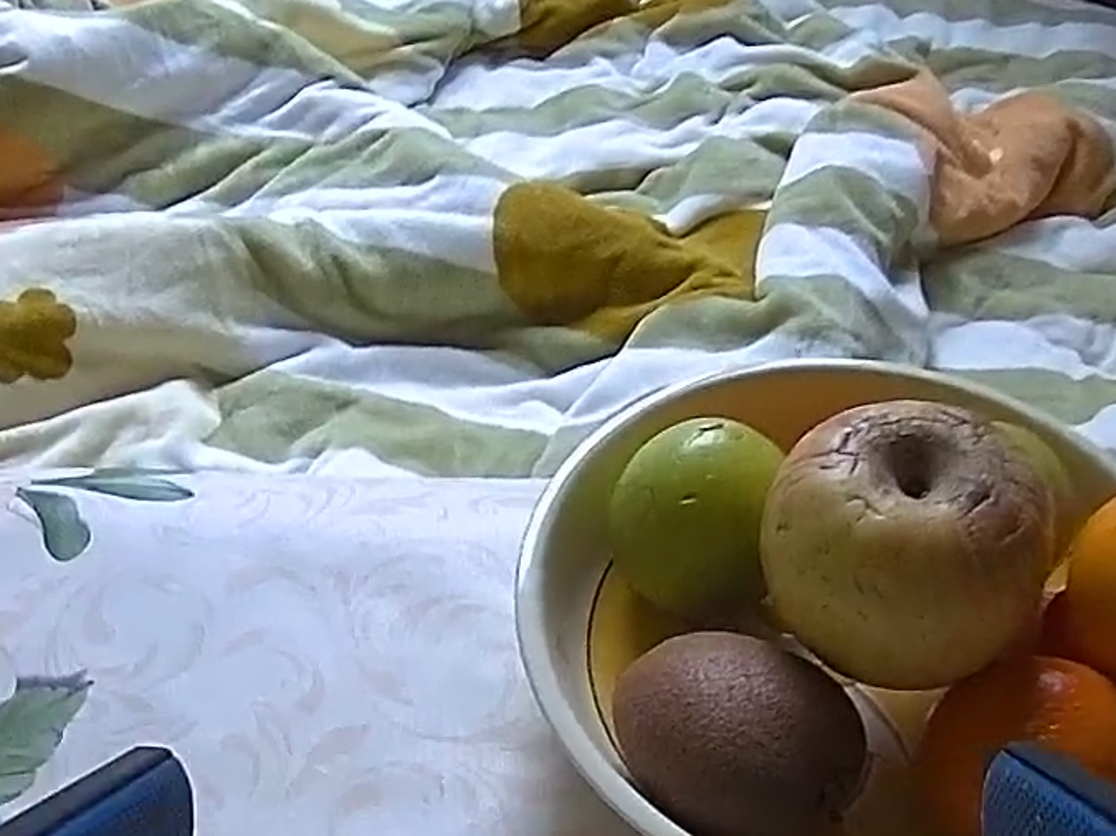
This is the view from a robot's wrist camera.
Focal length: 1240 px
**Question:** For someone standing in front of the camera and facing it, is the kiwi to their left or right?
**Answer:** left

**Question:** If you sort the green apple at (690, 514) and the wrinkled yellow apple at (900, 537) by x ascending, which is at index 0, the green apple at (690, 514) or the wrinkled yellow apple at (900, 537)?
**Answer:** the green apple

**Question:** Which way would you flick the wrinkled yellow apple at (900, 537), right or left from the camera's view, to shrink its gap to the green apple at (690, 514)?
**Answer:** left

